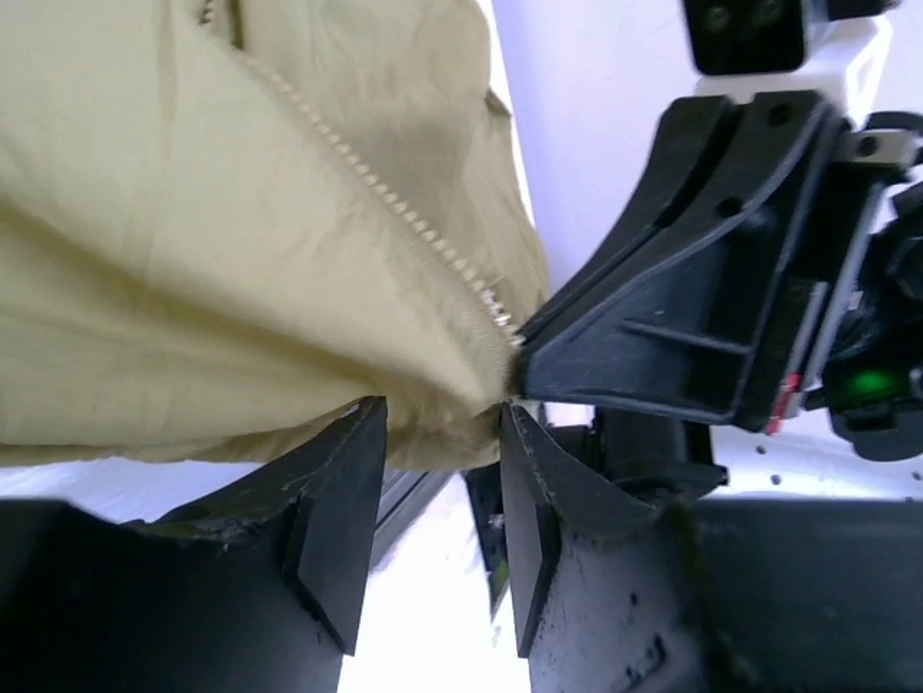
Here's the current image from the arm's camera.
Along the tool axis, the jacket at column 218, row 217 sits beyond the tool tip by 2.5 cm.
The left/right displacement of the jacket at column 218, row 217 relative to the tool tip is 5.1 cm left.
